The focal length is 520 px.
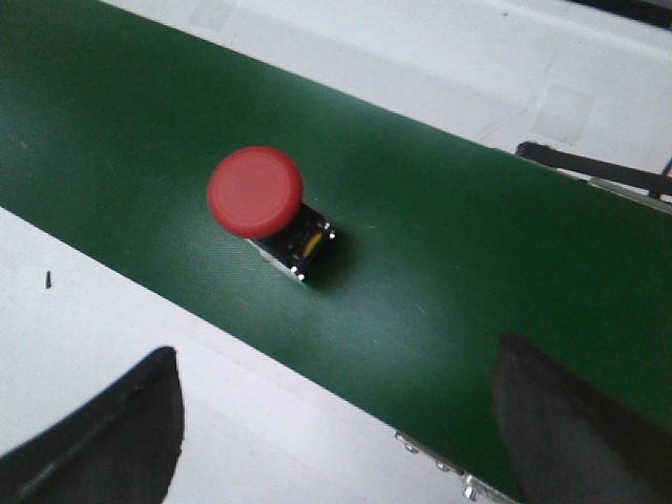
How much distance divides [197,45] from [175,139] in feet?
0.21

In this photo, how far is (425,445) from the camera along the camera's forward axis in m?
0.23

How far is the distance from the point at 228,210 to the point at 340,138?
11.6cm

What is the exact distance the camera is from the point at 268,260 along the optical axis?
263 millimetres

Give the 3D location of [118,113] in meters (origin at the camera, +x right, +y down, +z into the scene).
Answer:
(-0.128, -0.075, 0.310)

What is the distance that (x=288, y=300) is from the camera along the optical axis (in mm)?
261

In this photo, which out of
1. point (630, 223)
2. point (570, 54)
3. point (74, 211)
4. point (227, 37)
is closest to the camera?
point (630, 223)

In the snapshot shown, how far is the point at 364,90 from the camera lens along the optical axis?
36.9 cm

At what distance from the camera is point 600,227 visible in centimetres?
25.0

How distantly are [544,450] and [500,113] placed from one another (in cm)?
29.4

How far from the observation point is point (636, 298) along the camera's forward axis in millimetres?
238

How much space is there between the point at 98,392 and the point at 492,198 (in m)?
0.27

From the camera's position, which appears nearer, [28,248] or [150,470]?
[150,470]

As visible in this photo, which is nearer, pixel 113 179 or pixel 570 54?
pixel 113 179

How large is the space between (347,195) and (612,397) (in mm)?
154

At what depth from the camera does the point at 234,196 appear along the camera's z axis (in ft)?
0.61

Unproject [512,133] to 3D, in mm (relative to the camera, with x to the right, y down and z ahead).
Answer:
(119, -70, 343)

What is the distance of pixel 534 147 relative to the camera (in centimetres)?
29.3

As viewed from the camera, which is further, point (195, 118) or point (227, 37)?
point (227, 37)

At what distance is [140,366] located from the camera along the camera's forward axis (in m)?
0.10

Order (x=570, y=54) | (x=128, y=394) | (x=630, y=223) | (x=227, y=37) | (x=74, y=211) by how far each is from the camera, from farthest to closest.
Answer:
(x=227, y=37)
(x=570, y=54)
(x=74, y=211)
(x=630, y=223)
(x=128, y=394)

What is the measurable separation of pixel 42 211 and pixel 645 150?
36.5cm

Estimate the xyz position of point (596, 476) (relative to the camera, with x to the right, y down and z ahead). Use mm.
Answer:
(38, 34, 74)
